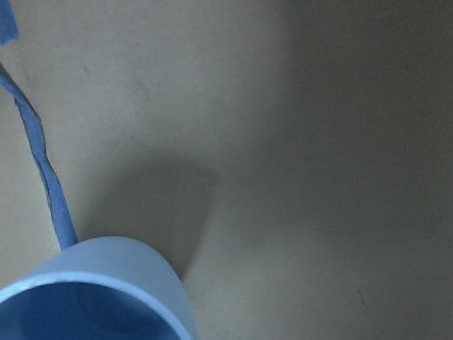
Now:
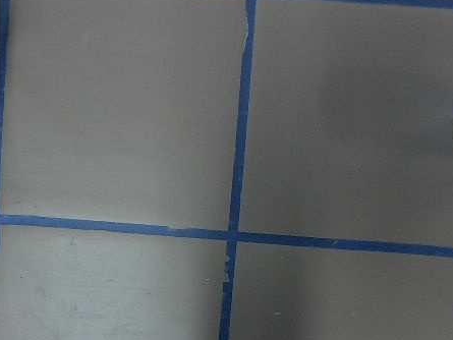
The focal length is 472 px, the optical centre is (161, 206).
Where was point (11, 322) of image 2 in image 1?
[97, 171]
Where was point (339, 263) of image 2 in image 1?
out of view
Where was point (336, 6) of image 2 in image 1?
out of view
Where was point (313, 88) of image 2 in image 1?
out of view
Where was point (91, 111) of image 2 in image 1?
out of view
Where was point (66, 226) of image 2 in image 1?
out of view
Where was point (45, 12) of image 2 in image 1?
out of view
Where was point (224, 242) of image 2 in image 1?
out of view
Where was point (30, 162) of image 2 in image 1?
out of view
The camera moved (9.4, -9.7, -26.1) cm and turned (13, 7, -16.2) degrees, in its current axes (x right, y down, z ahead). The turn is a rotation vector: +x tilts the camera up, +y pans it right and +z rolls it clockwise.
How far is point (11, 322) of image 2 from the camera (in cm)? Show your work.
Match in image 1: (97, 171)
Lens distortion: small
Without the rotation = (97, 171) rotated by (-13, -7, 16.2) degrees = (35, 252)
Disparity in y = 252 − 322 = -70 px
Pixels from centre = 252 − 206 = 46 px
Depth = (focal length × move down − pixels from centre × move ahead) ÷ disparity = (472 × (-9.7) − 46 × (-26.1)) ÷ (-70) = (-4578.4 − (-1200.6)) ÷ (-70) = -3377.8 ÷ (-70) = 48.3 cm
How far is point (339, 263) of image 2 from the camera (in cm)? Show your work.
Match in image 1: out of view, so can't triangulate
Depth by eye ≈ 46.8 cm
